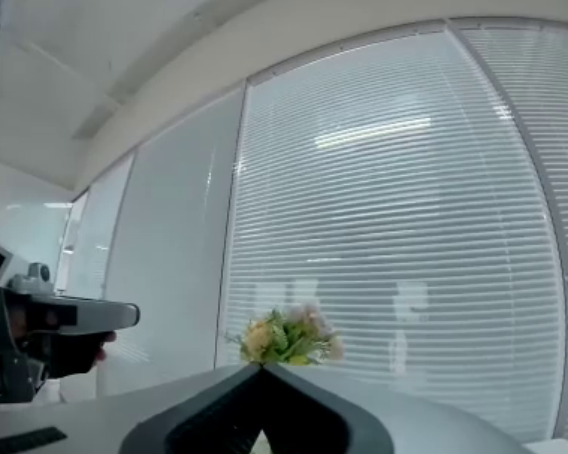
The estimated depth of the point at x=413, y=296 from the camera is 0.517 meters.
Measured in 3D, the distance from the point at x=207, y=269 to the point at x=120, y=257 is 0.789 meters.
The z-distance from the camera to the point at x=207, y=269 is 0.834 meters.
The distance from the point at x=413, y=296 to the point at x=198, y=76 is 1.878 meters.
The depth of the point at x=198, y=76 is 1.472 meters.
